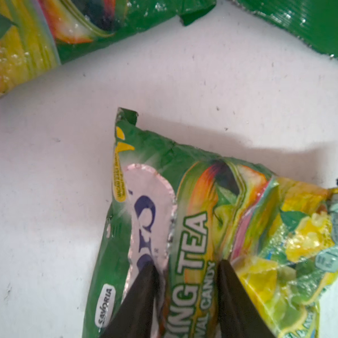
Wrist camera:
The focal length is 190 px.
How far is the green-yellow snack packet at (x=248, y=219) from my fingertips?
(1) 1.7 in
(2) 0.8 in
1

